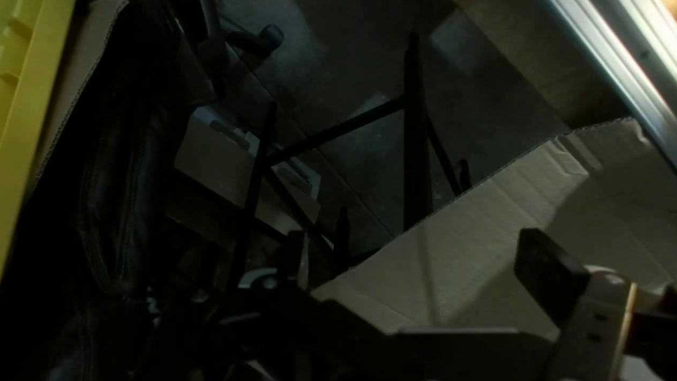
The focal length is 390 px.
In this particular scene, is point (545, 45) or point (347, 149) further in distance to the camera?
point (347, 149)

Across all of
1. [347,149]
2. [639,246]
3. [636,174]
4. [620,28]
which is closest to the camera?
[620,28]

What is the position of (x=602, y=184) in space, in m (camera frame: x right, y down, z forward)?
(0.202, -0.005, 0.299)

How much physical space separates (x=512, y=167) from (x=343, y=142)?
941mm

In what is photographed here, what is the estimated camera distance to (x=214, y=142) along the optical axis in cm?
103.7

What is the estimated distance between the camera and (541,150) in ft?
0.930

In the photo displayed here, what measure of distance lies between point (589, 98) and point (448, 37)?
0.804 meters

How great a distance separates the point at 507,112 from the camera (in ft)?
3.568

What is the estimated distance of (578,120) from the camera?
0.278m

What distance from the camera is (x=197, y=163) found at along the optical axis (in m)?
0.983

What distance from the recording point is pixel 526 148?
114.7 cm

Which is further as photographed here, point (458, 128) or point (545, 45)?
point (458, 128)

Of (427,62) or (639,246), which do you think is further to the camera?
(427,62)

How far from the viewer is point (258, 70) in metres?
1.105

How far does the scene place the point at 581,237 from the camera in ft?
1.110

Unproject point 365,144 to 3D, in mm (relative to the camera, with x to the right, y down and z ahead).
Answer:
(84, -142, 1217)

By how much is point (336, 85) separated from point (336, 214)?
481mm

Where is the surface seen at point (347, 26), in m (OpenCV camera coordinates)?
(0.023, -0.420, 1.007)

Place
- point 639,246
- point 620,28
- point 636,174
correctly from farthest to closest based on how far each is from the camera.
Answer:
point 639,246 > point 636,174 > point 620,28

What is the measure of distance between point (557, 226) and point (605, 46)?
0.540ft

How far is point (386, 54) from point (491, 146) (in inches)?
16.45

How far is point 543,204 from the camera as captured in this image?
12.48 inches

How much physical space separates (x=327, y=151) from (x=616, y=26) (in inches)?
41.48
